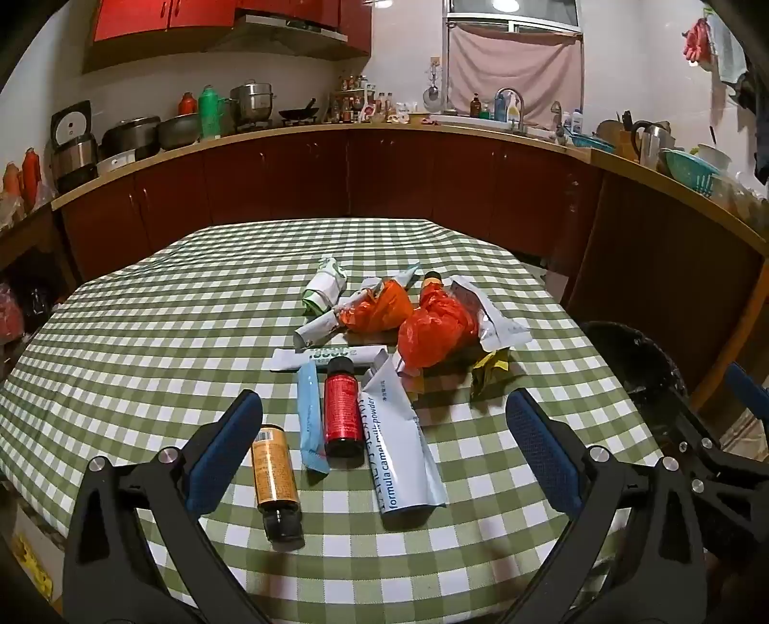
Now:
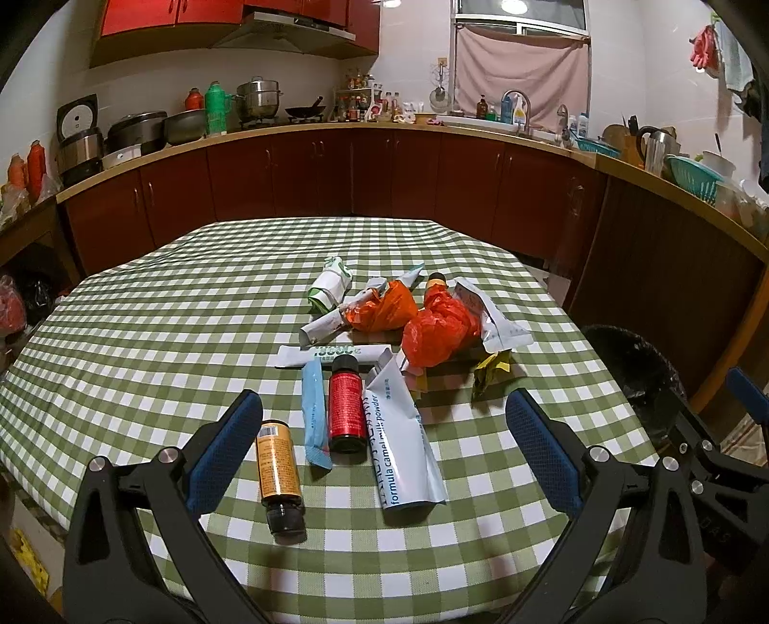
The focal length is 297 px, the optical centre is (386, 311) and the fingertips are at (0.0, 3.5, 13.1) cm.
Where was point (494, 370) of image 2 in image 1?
[493, 369]
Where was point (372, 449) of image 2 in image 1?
[369, 452]
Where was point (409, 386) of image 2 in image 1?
[405, 387]
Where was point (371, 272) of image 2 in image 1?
[366, 273]
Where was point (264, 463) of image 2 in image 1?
[259, 469]
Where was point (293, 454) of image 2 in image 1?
[289, 459]
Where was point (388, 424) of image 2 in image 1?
[384, 426]
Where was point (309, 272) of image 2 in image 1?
[303, 274]
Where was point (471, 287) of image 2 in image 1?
[468, 286]
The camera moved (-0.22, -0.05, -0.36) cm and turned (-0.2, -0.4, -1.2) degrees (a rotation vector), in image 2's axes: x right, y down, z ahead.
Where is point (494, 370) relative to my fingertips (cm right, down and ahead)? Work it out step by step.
Match in image 1: (493, 369)
Lens distortion: small
Without the rotation = (493, 369) rotated by (0.2, 0.4, 1.2) degrees = (494, 370)
Parallax in x = 494 - 494 = 0 px, too small to triangulate
Depth ≈ 20.8 cm
Right of the camera ≈ 8.1 cm
Down from the camera ≈ 4.5 cm
Offset = (right, down, depth) - fingertips = (8.1, 4.5, 20.8) - (0.0, 3.5, 13.1) = (8.1, 1.0, 7.7) cm
Would closing now pinch that exact spot? no
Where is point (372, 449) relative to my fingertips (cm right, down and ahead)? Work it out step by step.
Match in image 1: (369, 452)
Lens distortion: small
Without the rotation = (369, 452) rotated by (0.2, 0.4, 1.2) degrees = (368, 450)
Parallax in x = 368 - 372 = -4 px, too small to triangulate
Depth ≈ 16.6 cm
Right of the camera ≈ -0.8 cm
Down from the camera ≈ 8.4 cm
Offset = (right, down, depth) - fingertips = (-0.8, 8.4, 16.6) - (0.0, 3.5, 13.1) = (-0.8, 4.9, 3.5) cm
Would closing now pinch that exact spot? no
